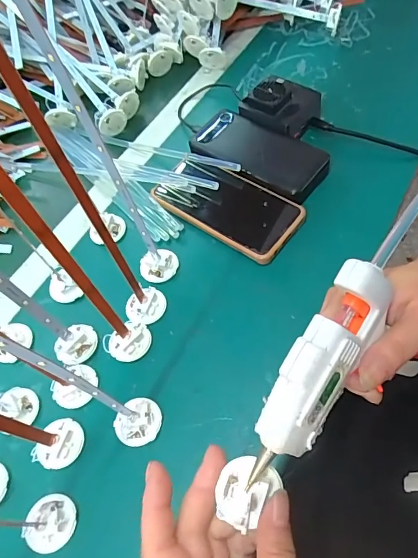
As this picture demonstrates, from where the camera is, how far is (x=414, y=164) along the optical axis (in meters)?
0.450

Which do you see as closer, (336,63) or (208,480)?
(208,480)

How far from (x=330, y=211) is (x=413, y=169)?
0.380ft

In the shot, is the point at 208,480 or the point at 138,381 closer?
the point at 208,480

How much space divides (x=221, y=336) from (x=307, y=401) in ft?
0.598

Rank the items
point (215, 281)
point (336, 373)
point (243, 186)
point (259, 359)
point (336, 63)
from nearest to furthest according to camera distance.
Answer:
point (336, 373) < point (259, 359) < point (215, 281) < point (243, 186) < point (336, 63)

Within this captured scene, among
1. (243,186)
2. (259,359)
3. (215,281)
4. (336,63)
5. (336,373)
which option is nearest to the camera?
(336,373)

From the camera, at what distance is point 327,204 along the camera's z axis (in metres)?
0.440

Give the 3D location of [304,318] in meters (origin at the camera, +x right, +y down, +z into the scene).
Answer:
(0.092, 0.038, 0.378)

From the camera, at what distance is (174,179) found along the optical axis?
46.1 centimetres

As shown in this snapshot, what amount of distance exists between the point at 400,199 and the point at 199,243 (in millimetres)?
230

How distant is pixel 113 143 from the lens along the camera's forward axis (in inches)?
21.37

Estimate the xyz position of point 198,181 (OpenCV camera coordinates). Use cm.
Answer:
(-0.9, -10.4, 44.7)

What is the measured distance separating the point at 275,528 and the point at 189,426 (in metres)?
0.141

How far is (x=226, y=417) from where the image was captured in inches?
13.42

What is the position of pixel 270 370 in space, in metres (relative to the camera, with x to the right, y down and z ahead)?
(0.056, 0.082, 0.356)

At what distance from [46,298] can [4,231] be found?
12.3cm

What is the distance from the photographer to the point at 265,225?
42.3cm

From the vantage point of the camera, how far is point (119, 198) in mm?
471

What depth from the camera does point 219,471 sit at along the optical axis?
236mm

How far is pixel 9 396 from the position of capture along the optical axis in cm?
36.9

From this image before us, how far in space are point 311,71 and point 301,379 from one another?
1.613ft

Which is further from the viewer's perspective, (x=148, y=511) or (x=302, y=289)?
(x=302, y=289)
